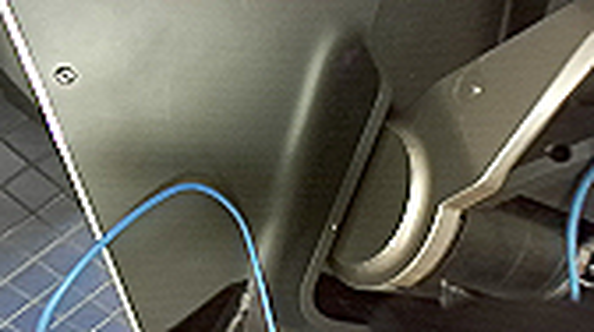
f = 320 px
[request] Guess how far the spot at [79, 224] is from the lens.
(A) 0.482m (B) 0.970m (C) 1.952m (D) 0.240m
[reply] (A)
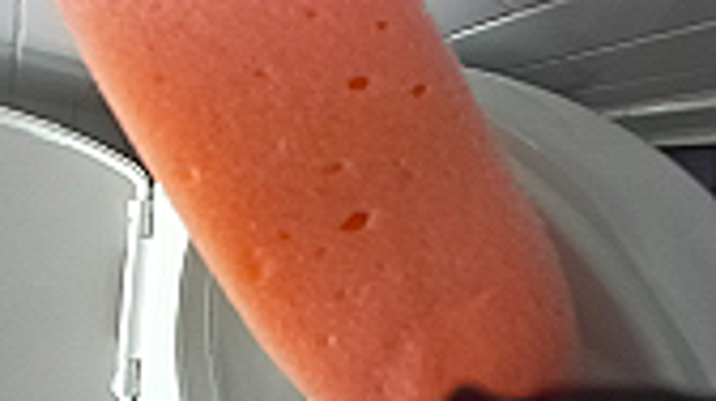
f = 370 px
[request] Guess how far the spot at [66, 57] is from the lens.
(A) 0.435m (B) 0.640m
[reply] (A)
